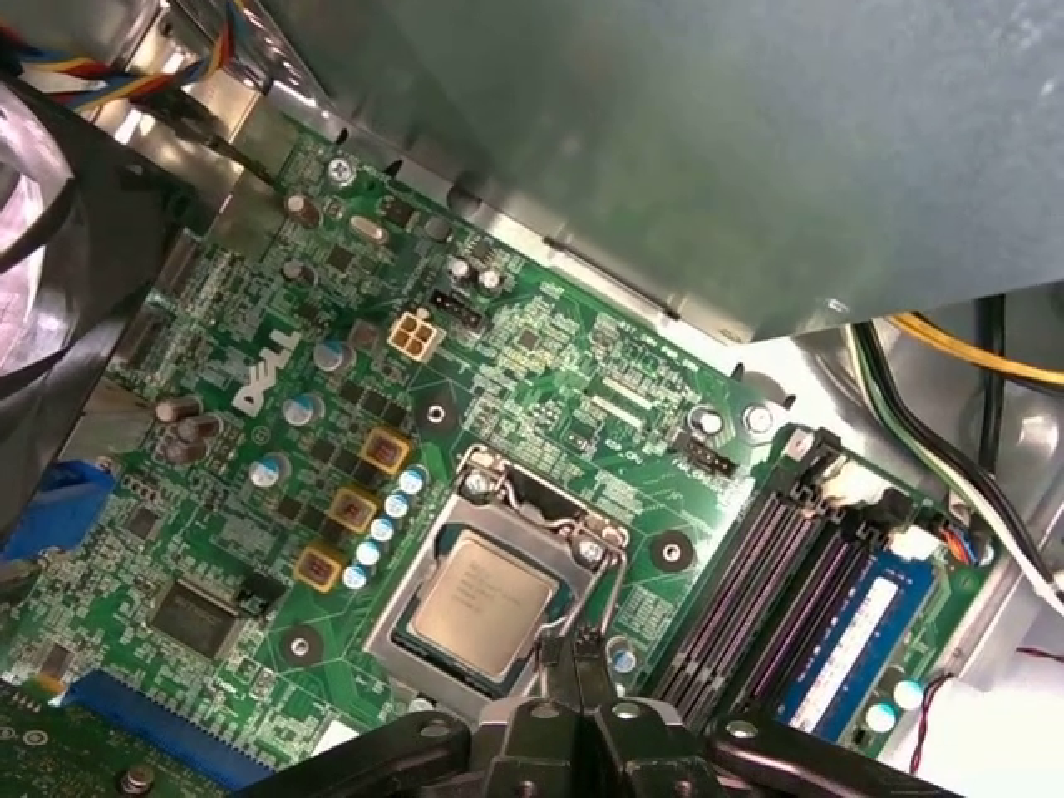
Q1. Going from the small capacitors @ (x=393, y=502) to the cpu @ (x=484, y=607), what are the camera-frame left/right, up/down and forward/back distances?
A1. 2.4cm right, then 2.9cm down, then 0.3cm forward.

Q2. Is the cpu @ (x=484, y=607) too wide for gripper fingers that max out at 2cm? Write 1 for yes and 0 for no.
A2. 1

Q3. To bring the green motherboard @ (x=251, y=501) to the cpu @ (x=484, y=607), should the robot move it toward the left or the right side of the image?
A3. Right.

